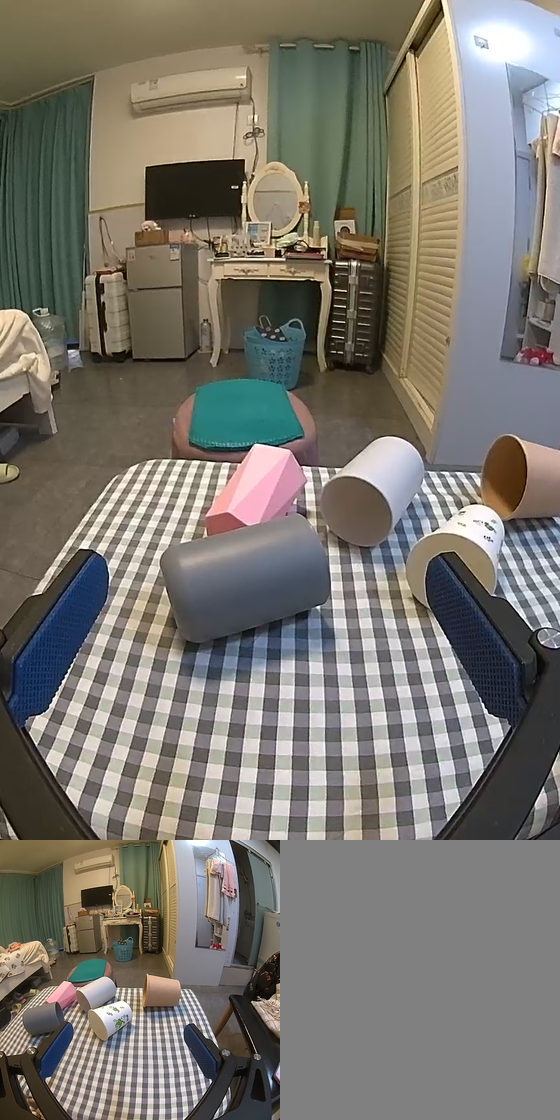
(1) Camera distance of the tan cup at (161, 990) in centimetres?
Solution: 31.5 centimeters.
(2) Between the surface at (109, 918) and the pink faceted cup at (62, 995), which is at greater depth?
Solution: The surface at (109, 918).
(3) Let me check the distance from the tan cup at (161, 990) to the plain white cup at (96, 996). (in centimetres)
Solution: 16.4 centimeters.
(4) Report the depth value at the grey cup at (43, 1018). (in centimetres)
Solution: 23.0 centimeters.
(5) Can you tell me which is farther away, the plain white cup at (96, 996) or the surface at (163, 948)?
Solution: The surface at (163, 948).
